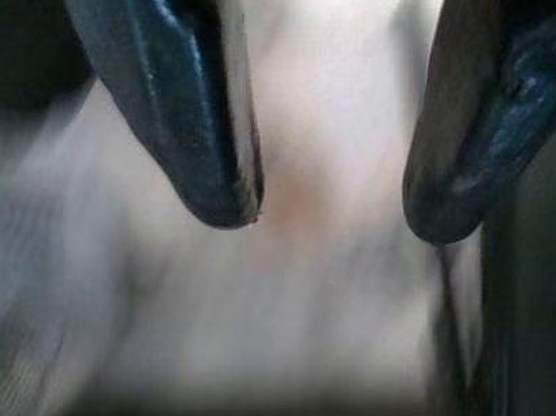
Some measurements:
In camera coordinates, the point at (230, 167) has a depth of 75mm.
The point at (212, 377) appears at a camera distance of 801mm.
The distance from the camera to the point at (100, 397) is 819mm.
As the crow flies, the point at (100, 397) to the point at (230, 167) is 839mm.
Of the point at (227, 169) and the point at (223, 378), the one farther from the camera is the point at (223, 378).
